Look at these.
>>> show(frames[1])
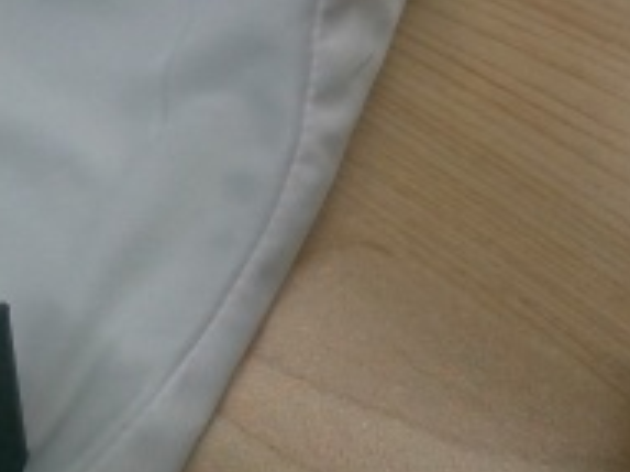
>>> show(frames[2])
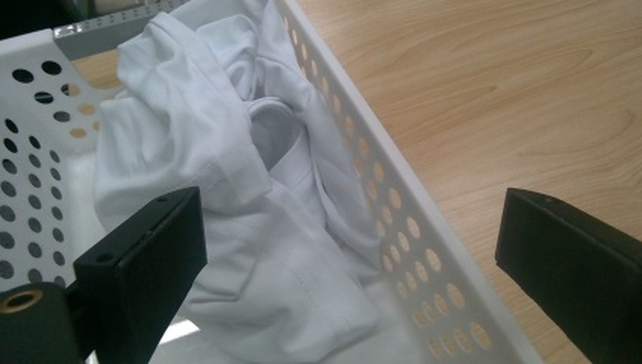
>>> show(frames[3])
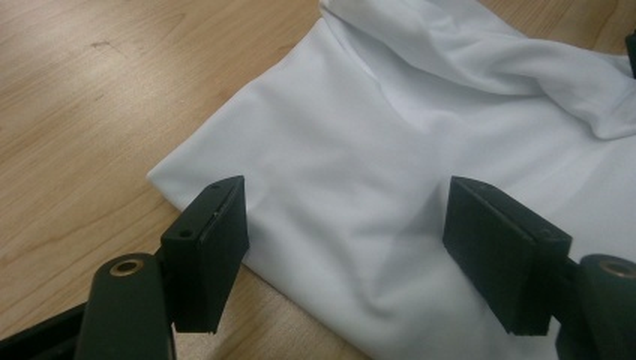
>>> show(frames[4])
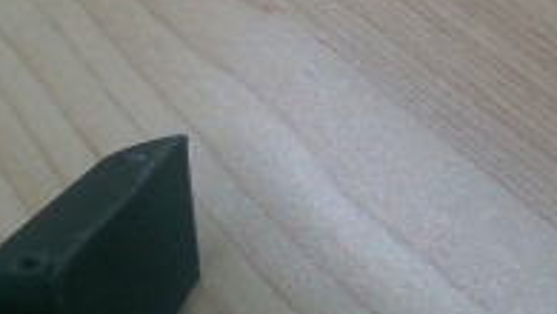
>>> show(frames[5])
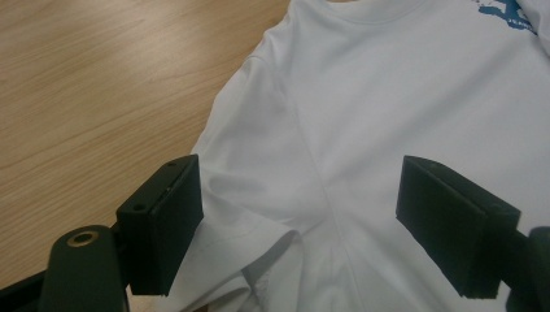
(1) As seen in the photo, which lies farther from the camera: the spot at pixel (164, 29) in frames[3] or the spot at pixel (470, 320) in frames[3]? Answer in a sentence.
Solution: Of the spot at pixel (164, 29) in frames[3] and the spot at pixel (470, 320) in frames[3], the one with the larger depth is the spot at pixel (164, 29) in frames[3].
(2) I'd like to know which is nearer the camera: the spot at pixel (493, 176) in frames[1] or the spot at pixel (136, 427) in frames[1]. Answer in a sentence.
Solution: The spot at pixel (493, 176) in frames[1] and the spot at pixel (136, 427) in frames[1] differ in depth, and the closer of them is the spot at pixel (136, 427) in frames[1].
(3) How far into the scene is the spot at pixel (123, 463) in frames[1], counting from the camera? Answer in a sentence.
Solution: Along the camera's viewing axis, the spot at pixel (123, 463) in frames[1] is 9.1 cm out.
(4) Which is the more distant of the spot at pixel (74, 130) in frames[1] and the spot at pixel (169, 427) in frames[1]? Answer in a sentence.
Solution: When the spot at pixel (74, 130) in frames[1] and the spot at pixel (169, 427) in frames[1] are compared by camera distance, the farther is the spot at pixel (74, 130) in frames[1].
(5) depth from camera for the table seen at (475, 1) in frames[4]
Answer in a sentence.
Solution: From the lens, the table seen at (475, 1) in frames[4] is about 12.1 cm away.
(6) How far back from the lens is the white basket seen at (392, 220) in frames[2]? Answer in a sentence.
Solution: The white basket seen at (392, 220) in frames[2] appears at a camera distance of 14.3 cm.
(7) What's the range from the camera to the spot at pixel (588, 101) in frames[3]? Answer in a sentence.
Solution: The camera sees the spot at pixel (588, 101) in frames[3] at a depth of 11.2 cm.
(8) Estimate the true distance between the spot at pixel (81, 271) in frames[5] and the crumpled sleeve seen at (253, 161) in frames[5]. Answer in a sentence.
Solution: The estimated distance from the crumpled sleeve seen at (253, 161) in frames[5] to the spot at pixel (81, 271) in frames[5] is 9.7 cm.
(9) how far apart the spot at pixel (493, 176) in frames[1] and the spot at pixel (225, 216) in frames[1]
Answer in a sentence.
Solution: From the spot at pixel (493, 176) in frames[1] to the spot at pixel (225, 216) in frames[1] it is 4.6 cm.
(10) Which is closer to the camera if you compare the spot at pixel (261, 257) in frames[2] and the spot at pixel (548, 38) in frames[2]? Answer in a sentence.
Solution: In the comparison between the spot at pixel (261, 257) in frames[2] and the spot at pixel (548, 38) in frames[2], the closer to the camera is the spot at pixel (261, 257) in frames[2].
